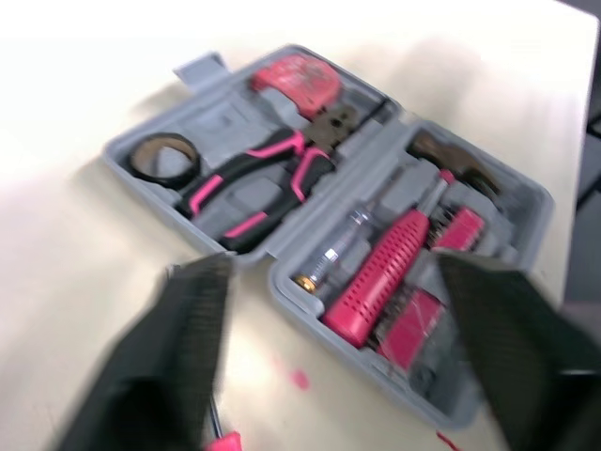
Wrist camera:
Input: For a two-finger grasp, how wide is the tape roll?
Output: 41 mm
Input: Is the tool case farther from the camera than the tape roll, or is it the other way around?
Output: the tool case
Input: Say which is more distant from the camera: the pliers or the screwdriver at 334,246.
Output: the pliers
